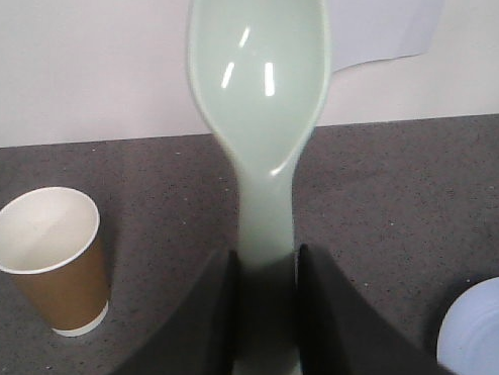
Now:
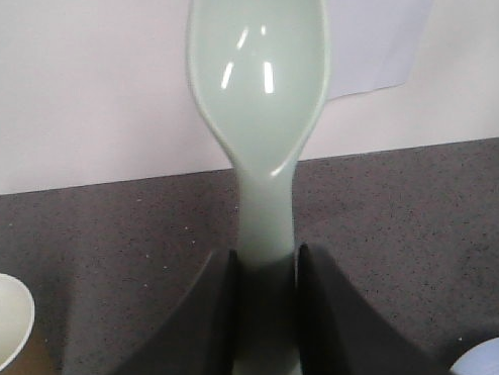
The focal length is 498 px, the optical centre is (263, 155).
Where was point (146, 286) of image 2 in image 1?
[185, 224]
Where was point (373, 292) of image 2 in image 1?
[389, 238]
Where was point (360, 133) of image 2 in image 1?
[382, 102]
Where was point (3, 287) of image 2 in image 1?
[70, 201]
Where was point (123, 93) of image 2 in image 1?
[169, 52]
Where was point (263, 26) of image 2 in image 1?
moved
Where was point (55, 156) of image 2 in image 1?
[105, 110]
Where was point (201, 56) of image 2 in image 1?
moved
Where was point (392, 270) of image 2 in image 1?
[407, 221]
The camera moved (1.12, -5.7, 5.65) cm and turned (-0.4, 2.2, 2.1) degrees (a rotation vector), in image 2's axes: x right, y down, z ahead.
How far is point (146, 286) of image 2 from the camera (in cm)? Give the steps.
In image 1: (185, 224)
Lens distortion: small
Without the rotation = (185, 224) rotated by (0.4, -2.2, -2.1) degrees = (168, 224)
Shift in y = 224 − 286 = -62 px
Pixels from centre = 224 − 155 = 69 px
Depth = (focal length × move down − pixels from centre × move ahead) / shift = (498 × (-5.7) − 69 × 5.65) / (-62) = (-2838.6 − 389.85) / (-62) = -3228.45 / (-62) = 52.1 cm
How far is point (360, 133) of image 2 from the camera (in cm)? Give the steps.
In image 1: (382, 102)
Lens distortion: small
Without the rotation = (382, 102) rotated by (0.4, -2.2, -2.1) degrees = (360, 95)
Shift in y = 95 − 133 = -38 px
Pixels from centre = 95 − 155 = -60 px
Depth = (focal length × move down − pixels from centre × move ahead) / shift = (498 × (-5.7) − (-60) × 5.65) / (-38) = (-2838.6 − (-339)) / (-38) = -2499.6 / (-38) = 65.8 cm
